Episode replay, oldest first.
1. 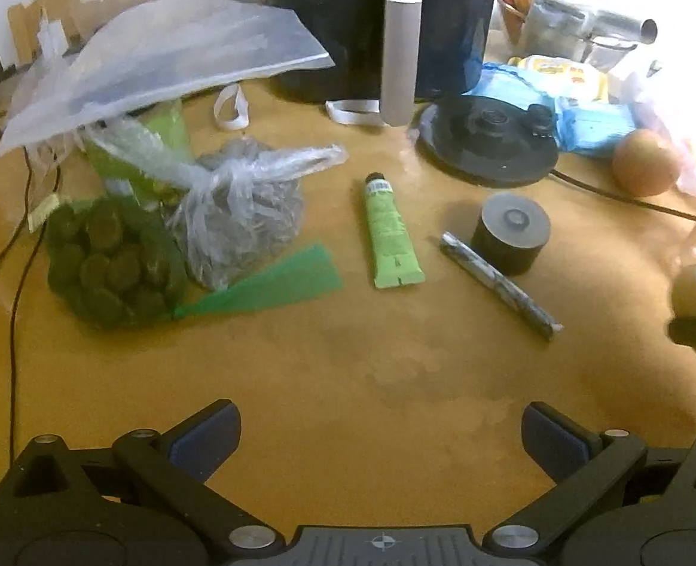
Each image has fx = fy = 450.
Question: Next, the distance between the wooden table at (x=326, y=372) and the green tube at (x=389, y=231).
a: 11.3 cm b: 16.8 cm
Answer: a

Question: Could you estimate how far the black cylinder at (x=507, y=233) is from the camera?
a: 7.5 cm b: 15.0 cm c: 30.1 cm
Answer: c

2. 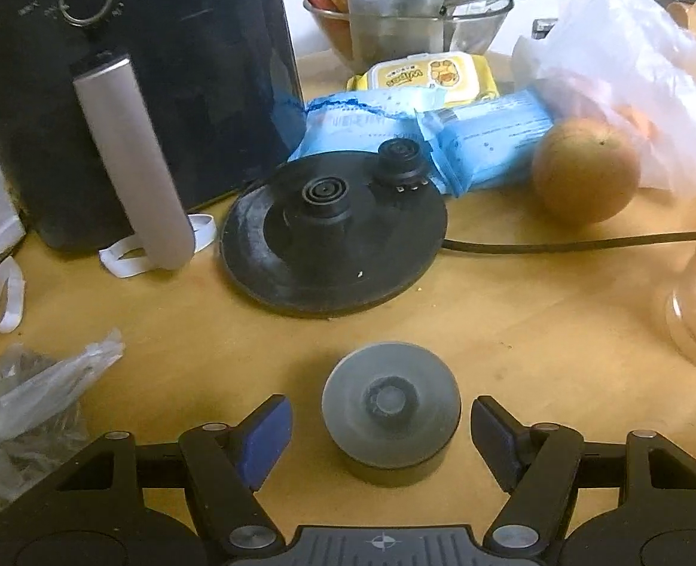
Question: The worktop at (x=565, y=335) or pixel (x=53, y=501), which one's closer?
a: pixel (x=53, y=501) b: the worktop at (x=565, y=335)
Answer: a

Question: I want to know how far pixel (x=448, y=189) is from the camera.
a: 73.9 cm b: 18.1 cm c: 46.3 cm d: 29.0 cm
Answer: d

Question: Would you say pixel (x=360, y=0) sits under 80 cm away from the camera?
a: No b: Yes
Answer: b

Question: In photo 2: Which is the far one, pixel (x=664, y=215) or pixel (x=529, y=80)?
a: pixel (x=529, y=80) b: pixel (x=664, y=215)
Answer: a

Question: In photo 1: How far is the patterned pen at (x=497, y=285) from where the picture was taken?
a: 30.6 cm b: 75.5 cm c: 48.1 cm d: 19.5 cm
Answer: a

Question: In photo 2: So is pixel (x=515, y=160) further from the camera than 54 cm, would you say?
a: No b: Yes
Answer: a

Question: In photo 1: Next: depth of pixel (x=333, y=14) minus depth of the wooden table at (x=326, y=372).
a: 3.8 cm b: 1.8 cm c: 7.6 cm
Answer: c

